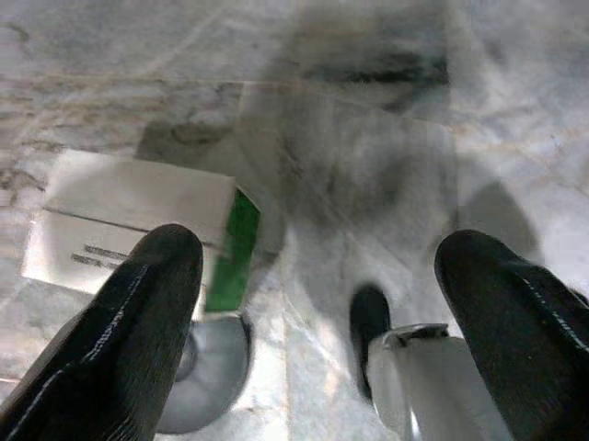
* **nearer item, point (62,231) vs point (481,129):** point (62,231)
* **point (398,106) camera depth:** 67.3 centimetres
* **farther item, point (392,246) vs point (75,138):** point (75,138)
* **point (92,140) camera distance:** 76.9 centimetres
* **point (196,365) camera range:** 66.7 centimetres
